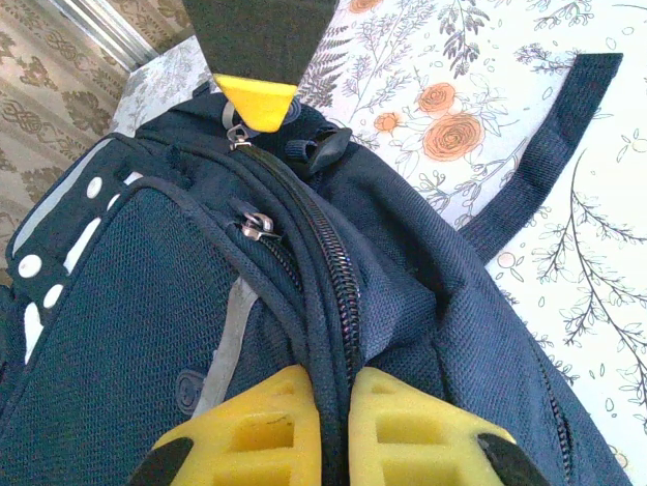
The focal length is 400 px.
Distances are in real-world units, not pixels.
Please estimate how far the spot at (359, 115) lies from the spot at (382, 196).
0.183 m.
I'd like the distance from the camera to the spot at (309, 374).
0.087 m.
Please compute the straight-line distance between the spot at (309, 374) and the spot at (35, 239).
0.257 m.
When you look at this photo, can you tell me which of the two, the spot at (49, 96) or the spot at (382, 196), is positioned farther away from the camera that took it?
The spot at (49, 96).
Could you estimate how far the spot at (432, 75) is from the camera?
0.301 m.
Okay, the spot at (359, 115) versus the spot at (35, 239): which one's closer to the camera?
The spot at (35, 239).
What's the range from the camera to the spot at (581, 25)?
0.255 m.
